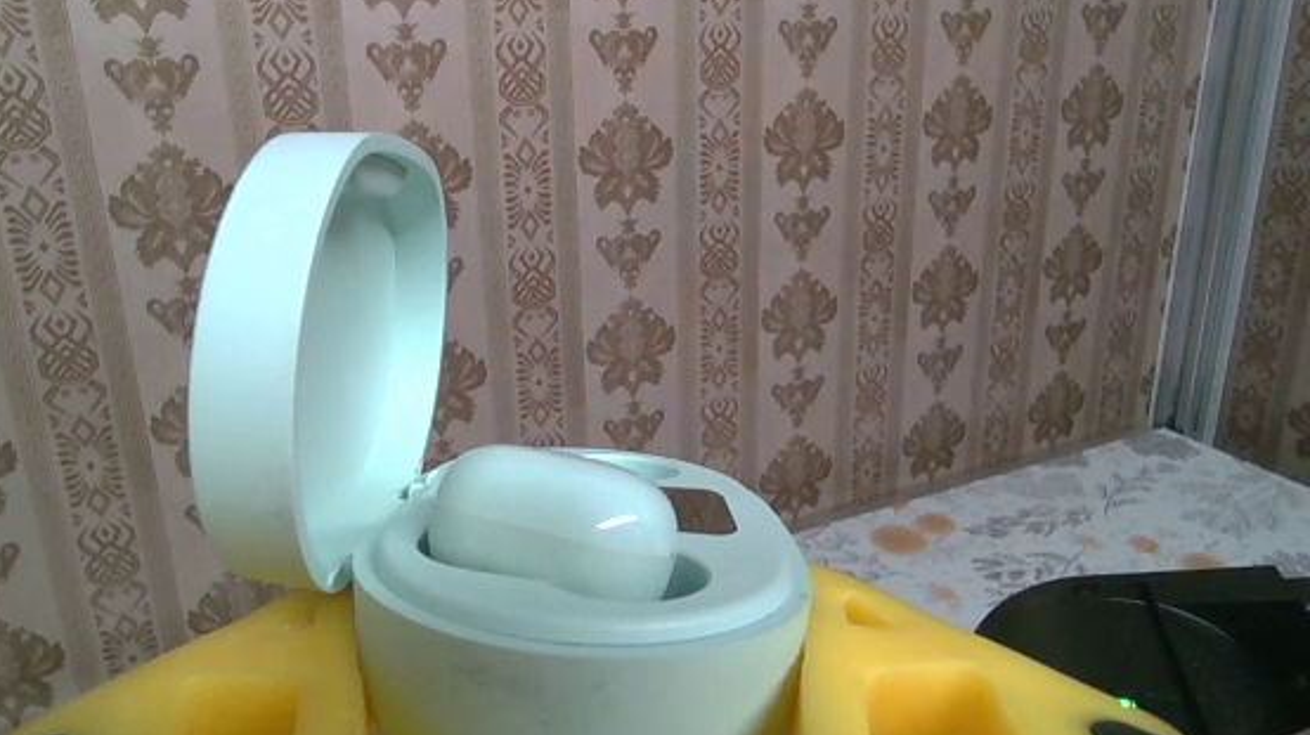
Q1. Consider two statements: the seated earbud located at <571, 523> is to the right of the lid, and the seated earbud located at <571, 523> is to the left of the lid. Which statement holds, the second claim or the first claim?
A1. The first claim

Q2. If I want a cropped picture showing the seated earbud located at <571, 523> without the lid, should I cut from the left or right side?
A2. Left

